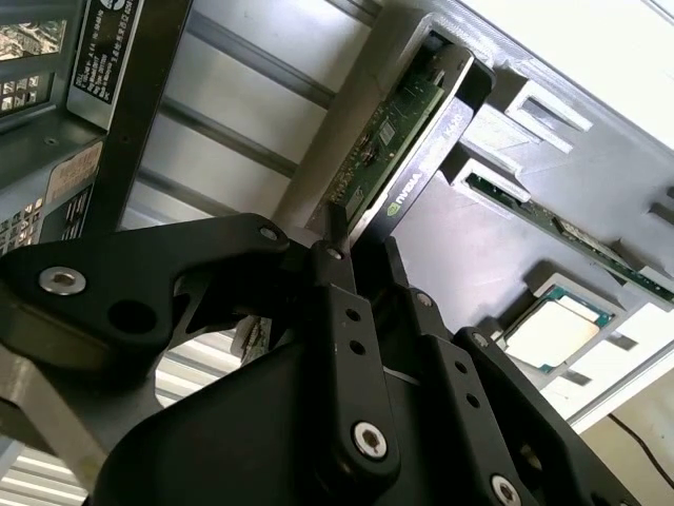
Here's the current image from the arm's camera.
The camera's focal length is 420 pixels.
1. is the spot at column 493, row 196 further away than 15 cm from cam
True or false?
true
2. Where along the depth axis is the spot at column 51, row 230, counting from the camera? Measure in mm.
~174 mm
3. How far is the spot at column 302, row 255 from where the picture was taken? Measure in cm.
~12.0 cm
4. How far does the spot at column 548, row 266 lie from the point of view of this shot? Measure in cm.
~23.1 cm
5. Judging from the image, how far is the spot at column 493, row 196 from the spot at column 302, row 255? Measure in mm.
~105 mm
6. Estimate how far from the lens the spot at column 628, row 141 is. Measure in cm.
~19.6 cm
